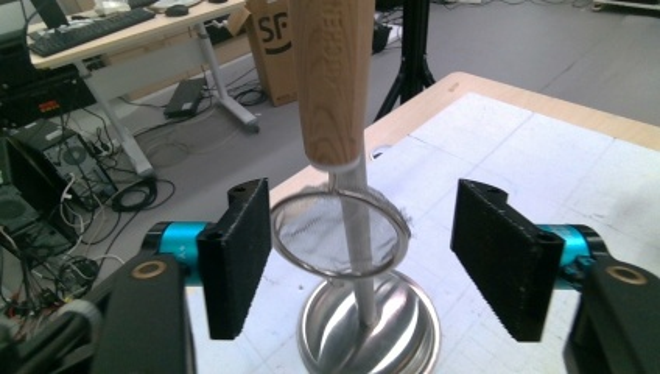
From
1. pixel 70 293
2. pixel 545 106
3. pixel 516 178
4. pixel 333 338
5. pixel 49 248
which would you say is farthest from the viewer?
pixel 49 248

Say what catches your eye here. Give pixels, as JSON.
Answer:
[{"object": "small wooden-handled mesh strainer", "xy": [340, 234]}]

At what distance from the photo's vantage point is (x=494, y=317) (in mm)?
350

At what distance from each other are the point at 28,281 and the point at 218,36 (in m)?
1.876

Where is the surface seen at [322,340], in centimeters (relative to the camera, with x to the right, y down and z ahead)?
(-0.8, 15.7, 34.6)

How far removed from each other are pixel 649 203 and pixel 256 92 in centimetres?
199.8

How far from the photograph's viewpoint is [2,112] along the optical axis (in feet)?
6.315

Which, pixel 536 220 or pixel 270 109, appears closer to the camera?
pixel 536 220

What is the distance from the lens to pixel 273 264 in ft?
1.398

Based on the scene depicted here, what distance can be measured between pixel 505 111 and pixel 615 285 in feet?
2.096

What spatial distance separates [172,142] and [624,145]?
184.3 cm

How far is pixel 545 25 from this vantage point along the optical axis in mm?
2501

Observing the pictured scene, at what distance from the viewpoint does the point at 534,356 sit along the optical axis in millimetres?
320

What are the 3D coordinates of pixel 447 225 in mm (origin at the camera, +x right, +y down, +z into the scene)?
(154, 50, 443)

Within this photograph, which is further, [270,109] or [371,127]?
[270,109]

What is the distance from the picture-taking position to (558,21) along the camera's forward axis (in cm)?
253.8

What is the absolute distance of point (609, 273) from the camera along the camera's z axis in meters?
0.063

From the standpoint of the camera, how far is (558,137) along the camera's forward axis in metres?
0.547
